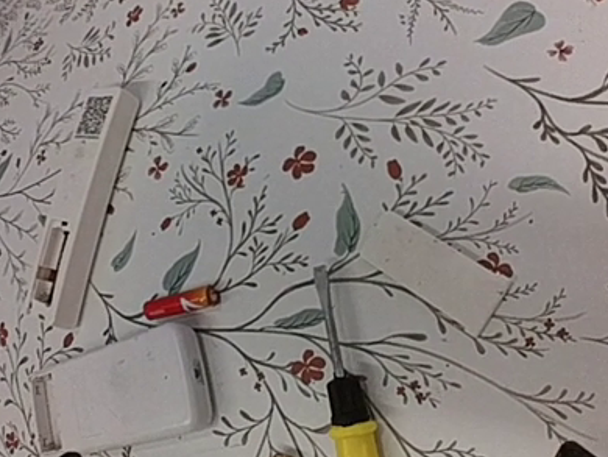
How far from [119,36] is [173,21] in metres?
0.054

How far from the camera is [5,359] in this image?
327 mm

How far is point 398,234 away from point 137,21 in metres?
0.252

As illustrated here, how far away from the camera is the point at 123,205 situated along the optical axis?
0.304 metres

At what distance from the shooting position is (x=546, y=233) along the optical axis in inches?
7.64

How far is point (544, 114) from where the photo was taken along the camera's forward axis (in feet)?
0.671

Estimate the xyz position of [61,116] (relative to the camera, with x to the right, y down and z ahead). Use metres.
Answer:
(-0.180, -0.082, 0.361)

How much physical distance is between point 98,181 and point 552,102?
0.811ft

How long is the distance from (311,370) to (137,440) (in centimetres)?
9.7

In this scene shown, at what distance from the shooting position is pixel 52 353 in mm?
305

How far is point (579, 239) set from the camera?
18.7 centimetres

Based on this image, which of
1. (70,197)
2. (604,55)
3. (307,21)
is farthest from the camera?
(70,197)

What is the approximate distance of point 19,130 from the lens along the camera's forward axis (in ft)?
1.268

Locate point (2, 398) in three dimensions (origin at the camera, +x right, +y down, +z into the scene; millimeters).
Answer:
(-212, 120, 321)

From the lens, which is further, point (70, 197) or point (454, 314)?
point (70, 197)

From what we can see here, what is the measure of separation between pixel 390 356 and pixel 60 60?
1.132ft

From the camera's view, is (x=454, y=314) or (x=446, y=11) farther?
(x=446, y=11)

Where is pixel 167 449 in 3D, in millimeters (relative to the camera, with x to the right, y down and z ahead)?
(-69, 112, 249)

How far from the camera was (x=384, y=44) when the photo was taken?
24.9cm

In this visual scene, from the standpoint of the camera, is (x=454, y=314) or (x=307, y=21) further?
(x=307, y=21)

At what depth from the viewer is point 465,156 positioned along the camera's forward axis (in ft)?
0.711

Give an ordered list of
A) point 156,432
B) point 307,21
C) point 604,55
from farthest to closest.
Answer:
point 307,21, point 156,432, point 604,55

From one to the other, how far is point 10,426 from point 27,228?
0.461ft
